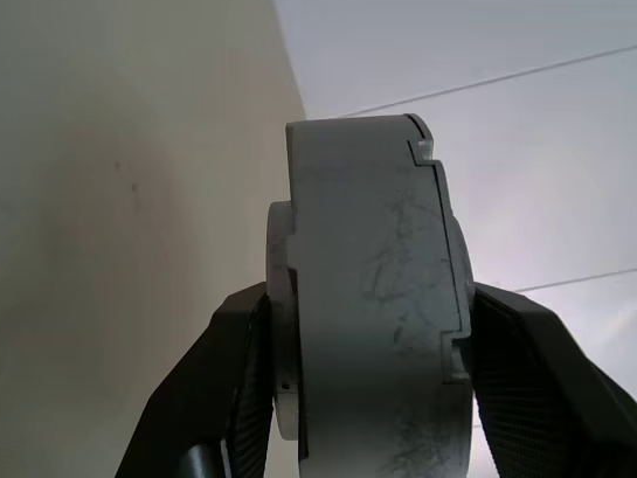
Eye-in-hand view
### Find the distance between the spot at (x=443, y=283) and the camera. Give it in centimeters. Just the number.
7.9

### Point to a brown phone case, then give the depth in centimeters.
can't see any brown phone case

### Can you see whether the spot at (x=390, y=260) or the spot at (x=523, y=80) is farther from the camera?
spot at (x=523, y=80)

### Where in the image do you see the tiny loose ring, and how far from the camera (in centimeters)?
tiny loose ring not found

